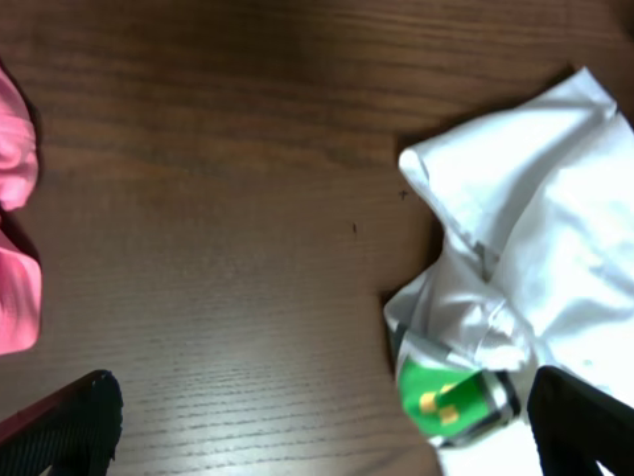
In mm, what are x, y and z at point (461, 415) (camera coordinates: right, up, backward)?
(76, -93, -224)

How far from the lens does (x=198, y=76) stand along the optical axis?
233mm

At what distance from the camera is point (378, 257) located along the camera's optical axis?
0.266 metres

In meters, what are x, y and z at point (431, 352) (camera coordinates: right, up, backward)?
(0.059, -0.059, -0.221)

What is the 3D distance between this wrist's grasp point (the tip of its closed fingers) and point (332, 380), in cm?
17.6

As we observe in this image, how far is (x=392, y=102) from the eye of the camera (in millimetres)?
264

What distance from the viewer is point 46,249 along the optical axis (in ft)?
0.715

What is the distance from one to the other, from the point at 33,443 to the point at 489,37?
1.019 ft

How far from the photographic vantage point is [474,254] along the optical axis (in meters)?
0.253

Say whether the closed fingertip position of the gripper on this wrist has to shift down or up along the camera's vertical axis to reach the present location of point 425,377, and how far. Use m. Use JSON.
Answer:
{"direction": "down", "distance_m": 0.039}

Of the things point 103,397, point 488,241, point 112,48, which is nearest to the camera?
point 103,397

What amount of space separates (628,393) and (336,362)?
160mm

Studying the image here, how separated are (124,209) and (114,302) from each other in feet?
0.163

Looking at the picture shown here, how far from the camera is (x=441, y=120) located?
0.273 meters

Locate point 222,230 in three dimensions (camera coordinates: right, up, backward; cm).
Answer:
(-5.3, 0.4, -24.1)

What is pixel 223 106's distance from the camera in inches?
9.36

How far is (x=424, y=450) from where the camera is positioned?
0.925 feet

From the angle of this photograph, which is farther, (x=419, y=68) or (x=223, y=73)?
(x=419, y=68)

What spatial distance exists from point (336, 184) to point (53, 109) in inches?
6.08

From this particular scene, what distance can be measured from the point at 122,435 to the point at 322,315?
12.9 cm

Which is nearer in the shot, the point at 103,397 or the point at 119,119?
the point at 103,397

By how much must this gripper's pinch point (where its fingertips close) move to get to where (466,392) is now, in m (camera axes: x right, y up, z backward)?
(0.079, -0.047, -0.128)

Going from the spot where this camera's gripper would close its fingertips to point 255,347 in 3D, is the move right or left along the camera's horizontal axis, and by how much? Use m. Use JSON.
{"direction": "left", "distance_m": 0.035}

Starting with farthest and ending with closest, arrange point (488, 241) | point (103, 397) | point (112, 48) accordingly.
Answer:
point (488, 241) > point (112, 48) > point (103, 397)

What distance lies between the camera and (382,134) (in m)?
0.263

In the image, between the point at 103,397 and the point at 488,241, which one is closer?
the point at 103,397

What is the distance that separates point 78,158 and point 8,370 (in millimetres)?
114
